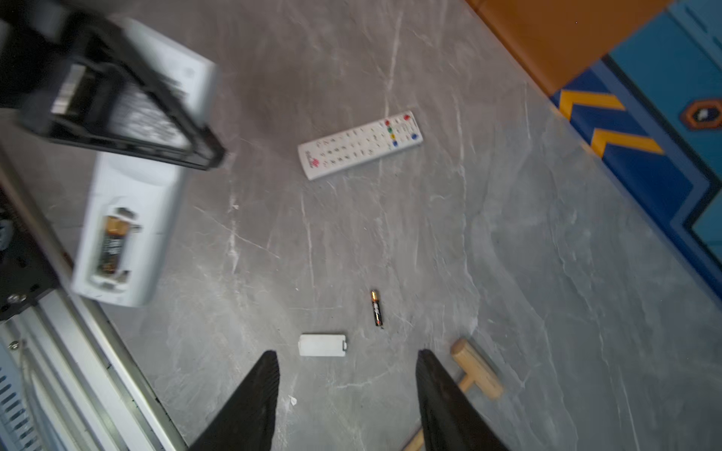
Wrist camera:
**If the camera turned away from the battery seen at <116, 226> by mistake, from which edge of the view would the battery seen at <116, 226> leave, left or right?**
left

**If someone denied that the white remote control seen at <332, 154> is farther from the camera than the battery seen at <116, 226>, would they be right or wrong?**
wrong

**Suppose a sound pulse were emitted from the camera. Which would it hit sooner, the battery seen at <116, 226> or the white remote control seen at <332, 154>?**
the battery

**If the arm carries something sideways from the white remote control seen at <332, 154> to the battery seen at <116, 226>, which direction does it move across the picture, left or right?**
left

